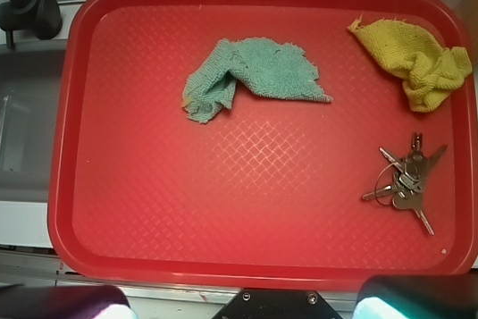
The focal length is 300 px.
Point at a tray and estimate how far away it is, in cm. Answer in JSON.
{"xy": [258, 256], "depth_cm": 28.2}
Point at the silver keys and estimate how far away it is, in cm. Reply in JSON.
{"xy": [405, 183], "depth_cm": 27.9}
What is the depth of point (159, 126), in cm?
29.7
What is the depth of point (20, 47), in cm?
32.2
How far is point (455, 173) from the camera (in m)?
0.283
